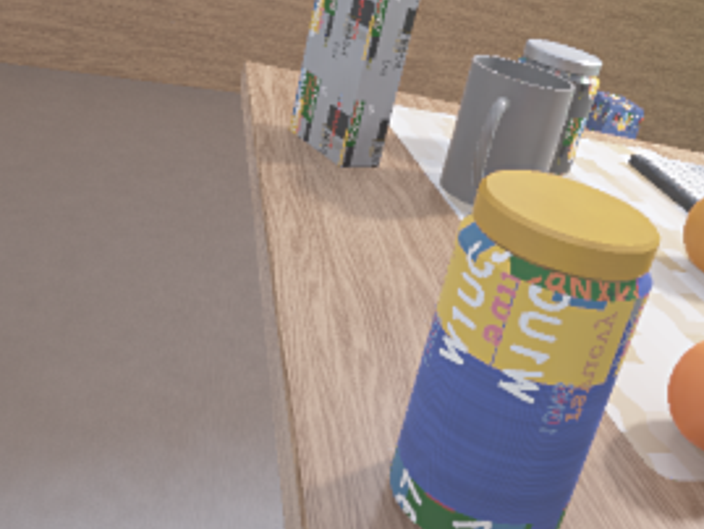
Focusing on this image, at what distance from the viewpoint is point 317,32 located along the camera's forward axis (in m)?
0.747

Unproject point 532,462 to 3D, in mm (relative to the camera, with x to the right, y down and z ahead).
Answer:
(69, 75, 325)

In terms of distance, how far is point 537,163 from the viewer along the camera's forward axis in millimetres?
709

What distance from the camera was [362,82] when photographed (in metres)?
0.707

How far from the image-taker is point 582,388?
31.4 centimetres

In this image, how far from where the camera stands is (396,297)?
0.544 m

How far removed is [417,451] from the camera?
0.349 meters

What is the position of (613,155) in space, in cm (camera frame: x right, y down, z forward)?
(31.1, -13.0, 99.1)

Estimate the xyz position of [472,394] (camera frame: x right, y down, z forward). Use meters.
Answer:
(0.045, 0.048, 0.321)

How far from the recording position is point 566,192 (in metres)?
0.334

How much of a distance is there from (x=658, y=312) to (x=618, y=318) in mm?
328

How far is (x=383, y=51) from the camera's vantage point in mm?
703

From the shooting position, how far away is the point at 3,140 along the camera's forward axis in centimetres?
266.6
